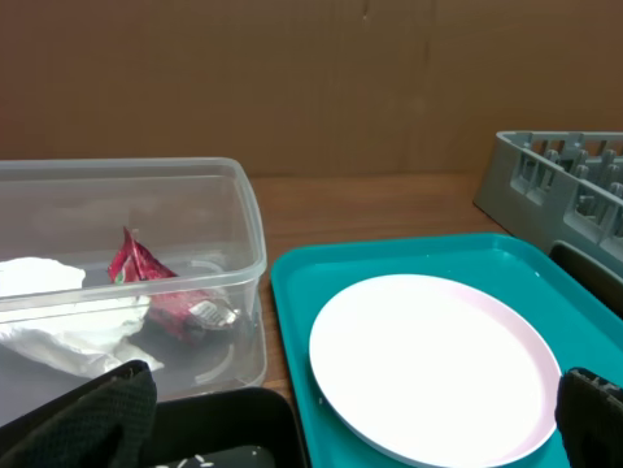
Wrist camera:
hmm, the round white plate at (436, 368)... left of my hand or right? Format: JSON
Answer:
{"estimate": "right"}
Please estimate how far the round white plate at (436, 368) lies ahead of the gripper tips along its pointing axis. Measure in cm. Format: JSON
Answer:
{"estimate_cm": 17.3}
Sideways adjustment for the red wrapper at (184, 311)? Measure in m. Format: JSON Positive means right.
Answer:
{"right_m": -0.101}
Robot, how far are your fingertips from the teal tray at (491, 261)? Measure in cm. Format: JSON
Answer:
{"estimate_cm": 40.5}
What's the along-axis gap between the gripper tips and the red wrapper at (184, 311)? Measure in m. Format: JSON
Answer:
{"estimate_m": 0.131}
